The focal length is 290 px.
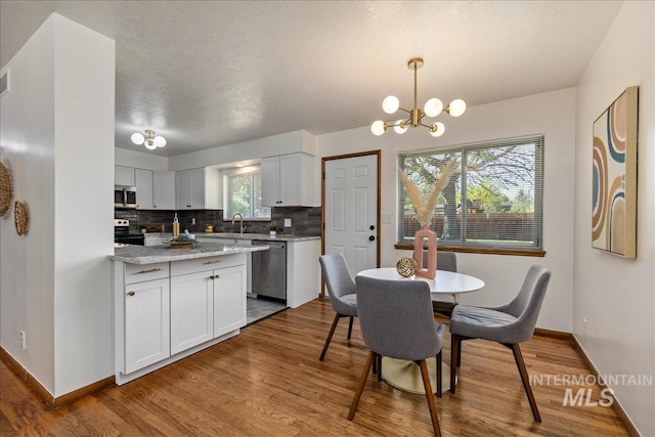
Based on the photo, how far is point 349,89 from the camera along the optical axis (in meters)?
2.80

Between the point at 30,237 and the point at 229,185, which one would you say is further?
the point at 229,185

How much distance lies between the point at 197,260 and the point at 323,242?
215 cm

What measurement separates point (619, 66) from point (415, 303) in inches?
76.7

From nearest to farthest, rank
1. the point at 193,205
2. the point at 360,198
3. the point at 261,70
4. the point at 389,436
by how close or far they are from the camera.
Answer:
the point at 389,436, the point at 261,70, the point at 360,198, the point at 193,205

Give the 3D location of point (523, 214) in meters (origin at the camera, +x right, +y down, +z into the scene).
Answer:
(2.05, -0.04, 3.04)

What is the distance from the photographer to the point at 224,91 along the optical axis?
2834mm

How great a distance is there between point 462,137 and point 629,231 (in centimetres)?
199

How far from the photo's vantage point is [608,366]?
190 centimetres

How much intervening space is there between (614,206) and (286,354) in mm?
2562

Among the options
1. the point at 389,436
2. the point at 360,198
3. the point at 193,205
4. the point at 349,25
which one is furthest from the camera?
the point at 193,205

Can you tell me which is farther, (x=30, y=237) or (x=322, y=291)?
(x=322, y=291)

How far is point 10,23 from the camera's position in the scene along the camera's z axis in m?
1.84

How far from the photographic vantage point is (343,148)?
414 centimetres

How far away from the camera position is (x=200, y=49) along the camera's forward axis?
212 cm

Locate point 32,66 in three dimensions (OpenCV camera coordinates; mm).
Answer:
(-1987, -1026, 1951)

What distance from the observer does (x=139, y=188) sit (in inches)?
210

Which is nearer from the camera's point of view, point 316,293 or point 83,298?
point 83,298

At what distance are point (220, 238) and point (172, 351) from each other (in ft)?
8.15

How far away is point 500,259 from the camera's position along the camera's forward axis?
10.1ft

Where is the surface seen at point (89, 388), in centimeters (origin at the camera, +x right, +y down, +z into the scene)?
(-158, 113, 192)

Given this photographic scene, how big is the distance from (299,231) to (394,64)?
2.81 meters

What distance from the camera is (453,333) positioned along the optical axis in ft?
6.27
